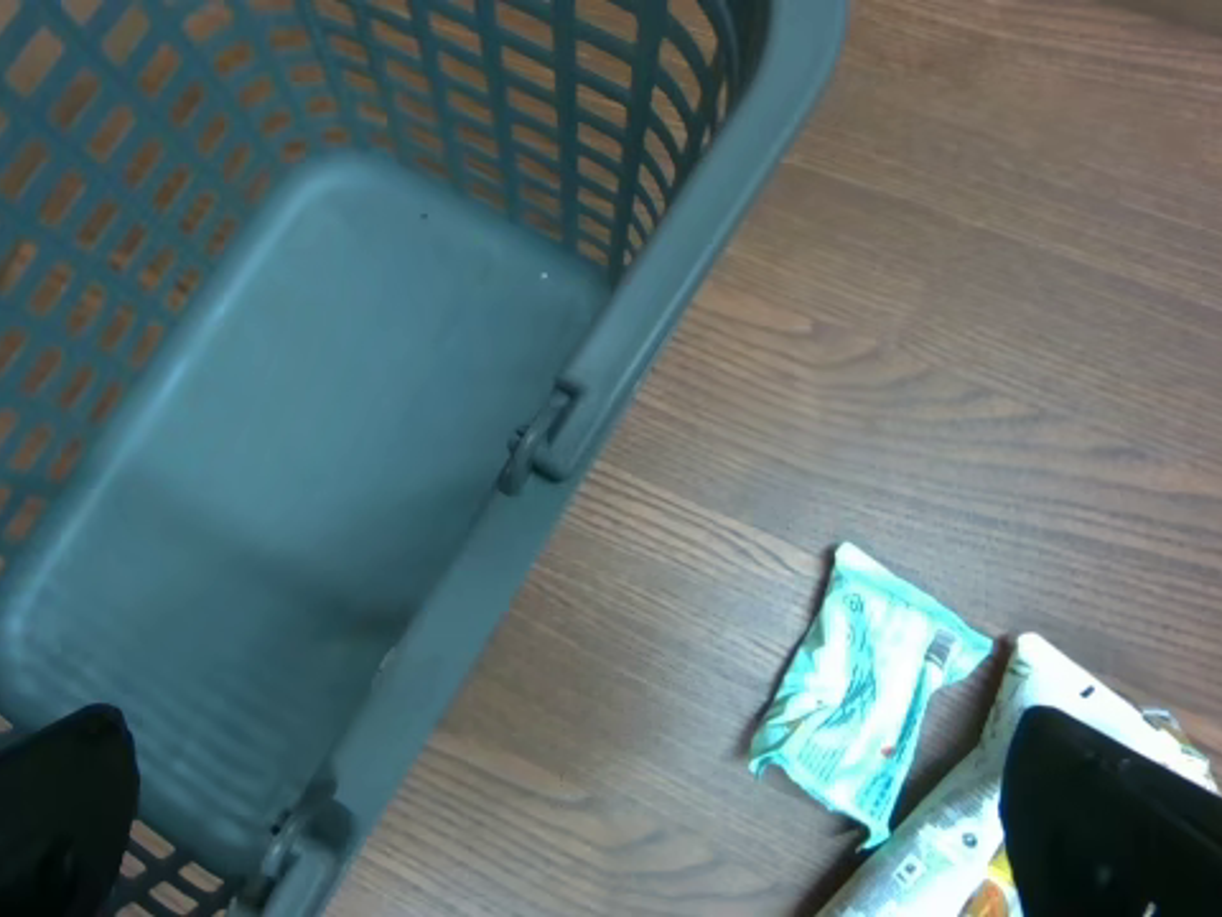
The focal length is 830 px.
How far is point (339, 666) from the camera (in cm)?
43.5
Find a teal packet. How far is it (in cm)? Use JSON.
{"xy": [887, 648], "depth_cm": 40.1}
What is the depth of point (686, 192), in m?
0.19
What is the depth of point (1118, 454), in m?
0.44
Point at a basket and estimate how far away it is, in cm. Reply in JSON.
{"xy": [220, 276], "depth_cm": 46.9}
